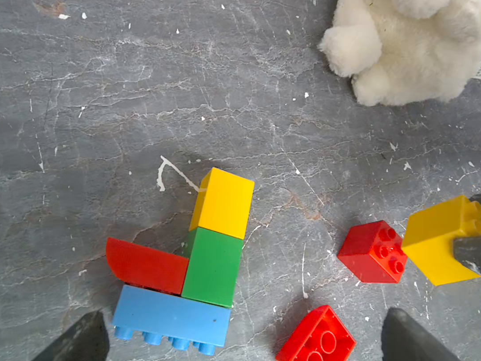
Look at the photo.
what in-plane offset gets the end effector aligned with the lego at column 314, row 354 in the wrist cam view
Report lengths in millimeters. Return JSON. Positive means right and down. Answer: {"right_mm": 48, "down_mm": 113}
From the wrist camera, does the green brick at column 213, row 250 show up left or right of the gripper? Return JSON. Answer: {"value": "left"}
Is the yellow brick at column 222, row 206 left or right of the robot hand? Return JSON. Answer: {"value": "left"}
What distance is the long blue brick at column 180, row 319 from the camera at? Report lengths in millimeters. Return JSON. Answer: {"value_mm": 167}
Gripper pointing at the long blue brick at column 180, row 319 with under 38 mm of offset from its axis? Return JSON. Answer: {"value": false}
